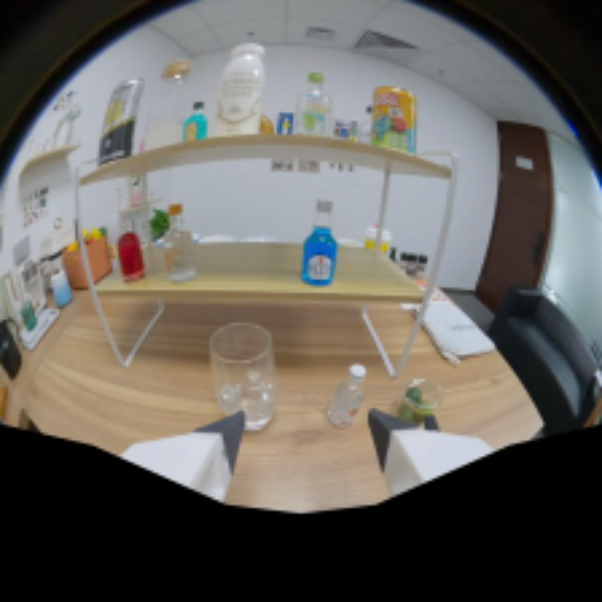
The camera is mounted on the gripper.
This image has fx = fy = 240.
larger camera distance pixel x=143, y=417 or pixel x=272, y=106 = Pixel x=272, y=106
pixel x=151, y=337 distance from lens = 0.403 meters
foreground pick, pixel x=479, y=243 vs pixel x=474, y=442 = Pixel x=474, y=442
